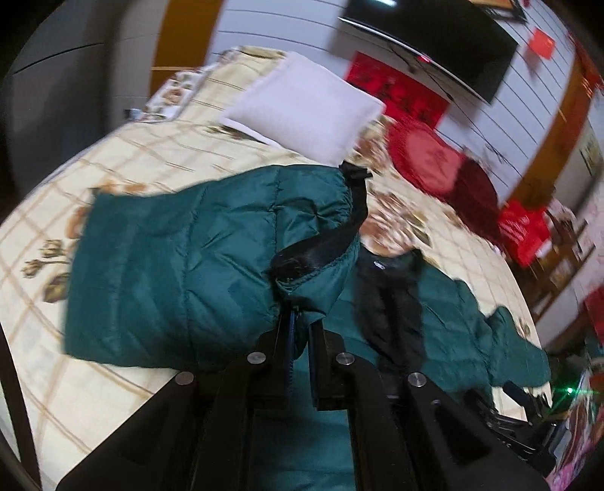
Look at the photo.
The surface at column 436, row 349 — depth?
26.3 cm

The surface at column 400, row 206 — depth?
57.3 cm

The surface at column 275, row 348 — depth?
8.7 cm

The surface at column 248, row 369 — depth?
7.0 cm

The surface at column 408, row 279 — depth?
32.6 cm

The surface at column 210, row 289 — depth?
12.3 cm

